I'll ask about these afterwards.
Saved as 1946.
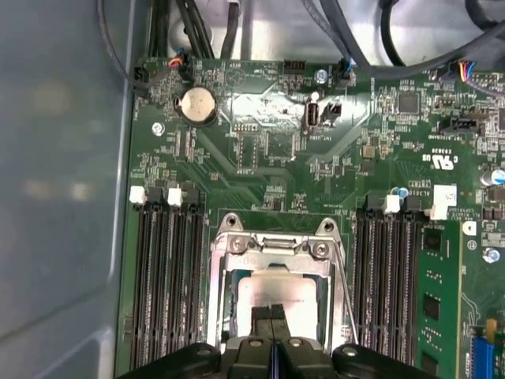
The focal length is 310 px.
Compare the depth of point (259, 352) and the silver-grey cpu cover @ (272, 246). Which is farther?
The silver-grey cpu cover @ (272, 246).
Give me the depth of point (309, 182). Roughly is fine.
18 centimetres.
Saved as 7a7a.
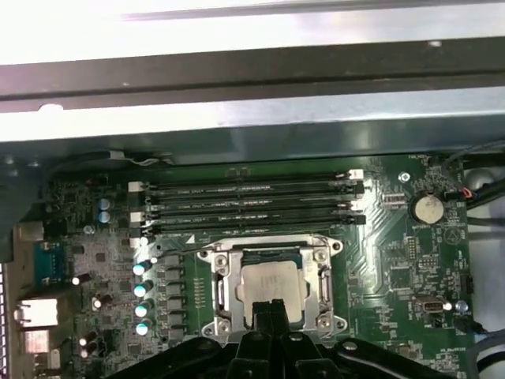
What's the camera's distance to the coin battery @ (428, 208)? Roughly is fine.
22 centimetres.
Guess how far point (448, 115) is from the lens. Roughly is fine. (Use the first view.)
18 centimetres.
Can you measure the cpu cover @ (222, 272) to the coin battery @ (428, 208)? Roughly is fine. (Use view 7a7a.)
15 centimetres.
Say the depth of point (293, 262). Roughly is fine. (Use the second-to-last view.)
17 centimetres.
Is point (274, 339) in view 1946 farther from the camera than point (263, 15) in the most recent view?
No.
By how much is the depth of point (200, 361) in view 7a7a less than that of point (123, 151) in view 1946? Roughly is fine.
8 centimetres.
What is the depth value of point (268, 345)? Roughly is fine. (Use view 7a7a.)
11 centimetres.
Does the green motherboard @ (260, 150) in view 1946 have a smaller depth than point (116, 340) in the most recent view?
Yes.
